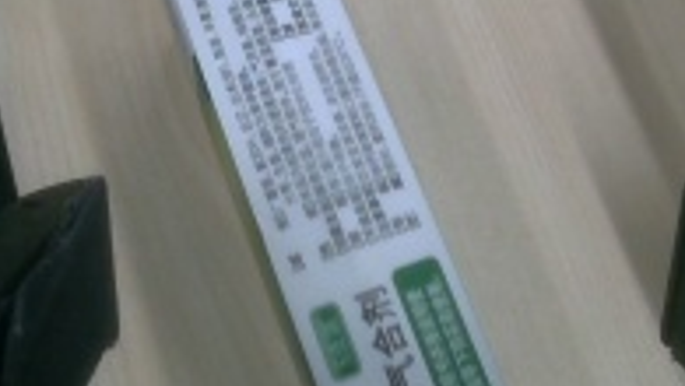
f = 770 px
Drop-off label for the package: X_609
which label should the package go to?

X_609

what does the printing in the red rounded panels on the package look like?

The rounded panels are green, not red, with small pale characters that are too blurry to read.

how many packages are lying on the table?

Just one

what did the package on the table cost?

Can't tell from the photo

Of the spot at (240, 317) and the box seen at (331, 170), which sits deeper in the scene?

The spot at (240, 317)

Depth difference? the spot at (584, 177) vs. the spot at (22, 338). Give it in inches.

Around 6.1 in

